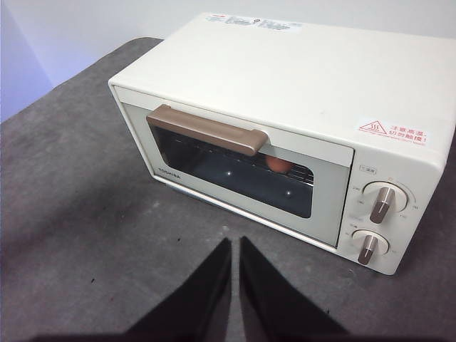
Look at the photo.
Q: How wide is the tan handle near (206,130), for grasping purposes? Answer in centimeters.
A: about 2.5 cm
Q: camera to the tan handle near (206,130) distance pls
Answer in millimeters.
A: about 325 mm
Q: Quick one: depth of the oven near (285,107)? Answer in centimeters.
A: about 30.9 cm
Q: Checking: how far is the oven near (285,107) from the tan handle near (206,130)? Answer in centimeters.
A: about 8.1 cm
